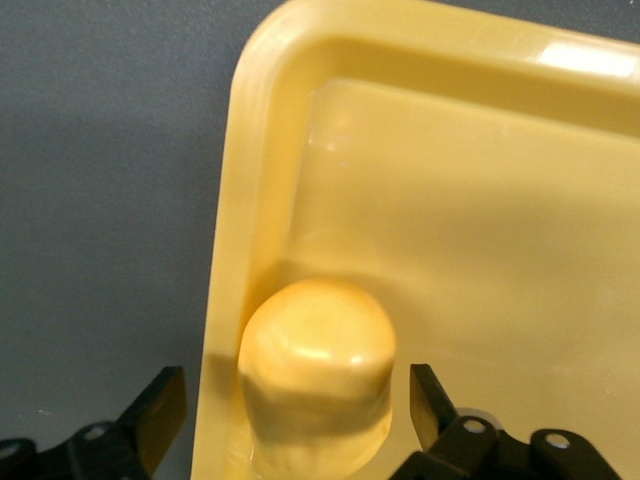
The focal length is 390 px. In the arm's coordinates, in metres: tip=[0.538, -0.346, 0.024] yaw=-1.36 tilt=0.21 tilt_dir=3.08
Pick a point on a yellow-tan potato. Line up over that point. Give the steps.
Yellow-tan potato: at (317, 384)
Going straight down, the gripper lands at: (298, 390)
Error right in the picture: about 0.010 m
Error up in the picture: about 0.018 m
Picture right, in the arm's axes = (cos(yaw), sin(yaw)) = (cos(-1.36), sin(-1.36)) = (0.209, -0.978)
Picture up, in the arm's axes = (-sin(yaw), cos(yaw)) = (0.978, 0.209)
Move = error right * picture right + error up * picture up = 0.010 * (0.209, -0.978) + 0.018 * (0.978, 0.209) = (0.020, -0.006) m
Target = tip + move = (0.538, -0.346) + (0.020, -0.006) = (0.558, -0.352) m
Distance to move = sqrt(0.020^2 + (-0.006)^2) = 0.021 m
Lined up before the move (within 0.02 m)? 0.021 >= 0.02, so no
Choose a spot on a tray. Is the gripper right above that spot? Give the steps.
Tray: at (236, 200)
Going straight down, the gripper lands at: (298, 390)
Error right in the picture: about -0.019 m
Error up in the picture: about 0.082 m
Picture right, in the arm's axes = (cos(yaw), sin(yaw)) = (cos(-1.36), sin(-1.36)) = (0.209, -0.978)
Picture up, in the arm's axes = (-sin(yaw), cos(yaw)) = (0.978, 0.209)
Move = error right * picture right + error up * picture up = -0.019 * (0.209, -0.978) + 0.082 * (0.978, 0.209) = (0.076, 0.036) m
Target = tip + move = (0.538, -0.346) + (0.076, 0.036) = (0.614, -0.310) m
Distance to move = sqrt(0.076^2 + 0.036^2) = 0.084 m
Lined up (within 0.02 m)? 0.084 >= 0.02, so no
